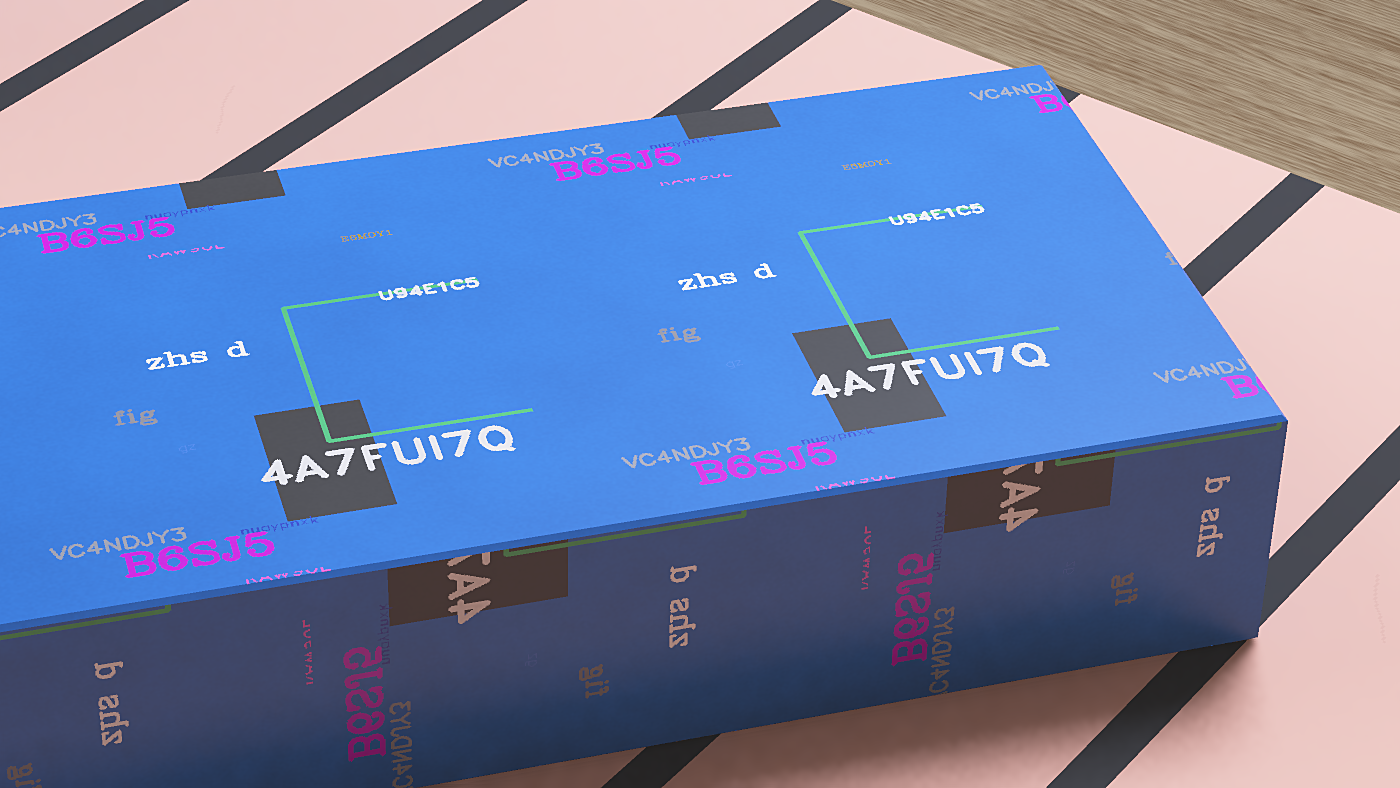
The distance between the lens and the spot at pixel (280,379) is 57.8 cm.
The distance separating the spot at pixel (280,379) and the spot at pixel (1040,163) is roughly 14.0 cm.
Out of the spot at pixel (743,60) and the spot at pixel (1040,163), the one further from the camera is the spot at pixel (743,60).
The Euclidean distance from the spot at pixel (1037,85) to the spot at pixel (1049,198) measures 3.6 cm.
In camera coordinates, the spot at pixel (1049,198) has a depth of 62.4 cm.
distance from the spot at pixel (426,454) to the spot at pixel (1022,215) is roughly 11.7 cm
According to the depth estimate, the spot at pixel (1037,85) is 65.3 cm from the camera.
